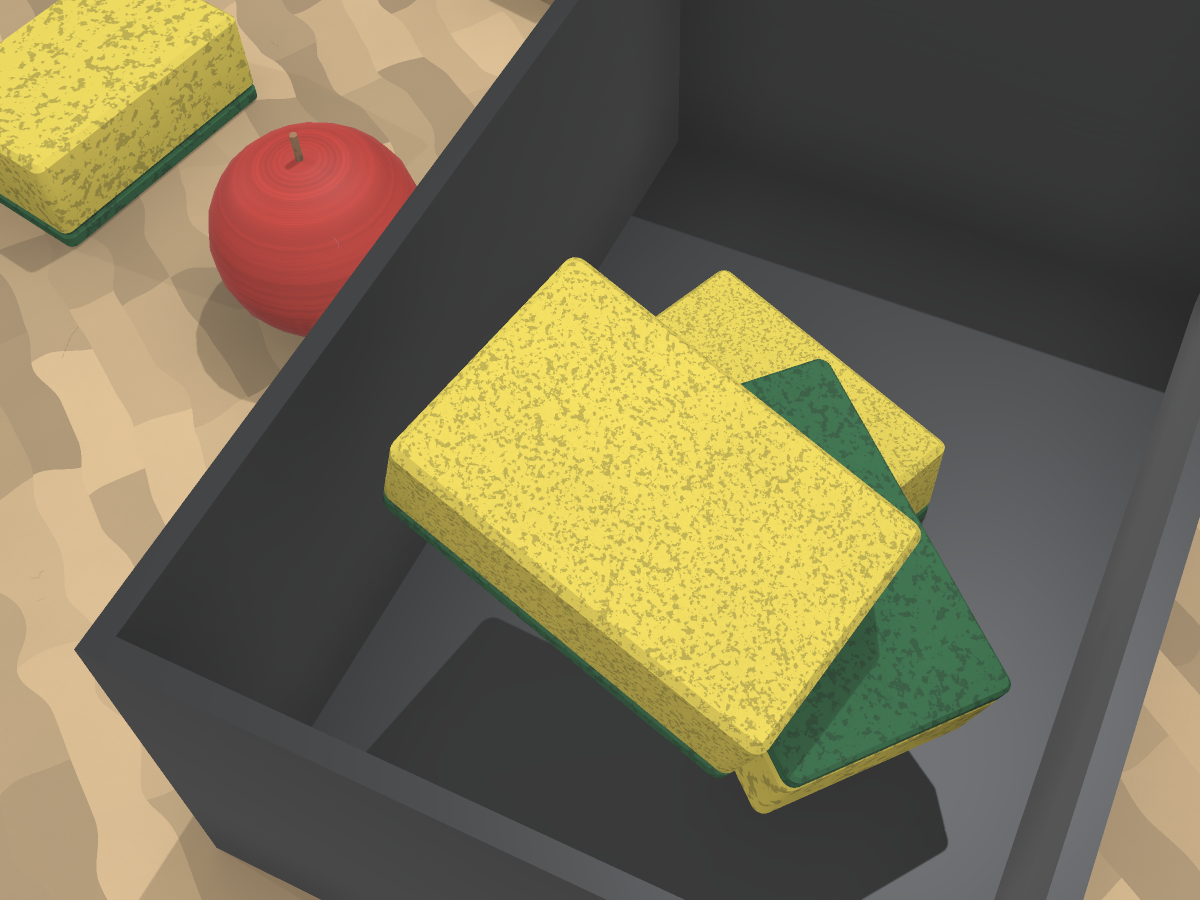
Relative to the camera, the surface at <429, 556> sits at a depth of 0.453 m.
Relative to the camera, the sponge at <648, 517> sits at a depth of 0.328 m.
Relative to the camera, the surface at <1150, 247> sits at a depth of 0.487 m.
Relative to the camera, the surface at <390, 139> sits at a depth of 0.557 m.
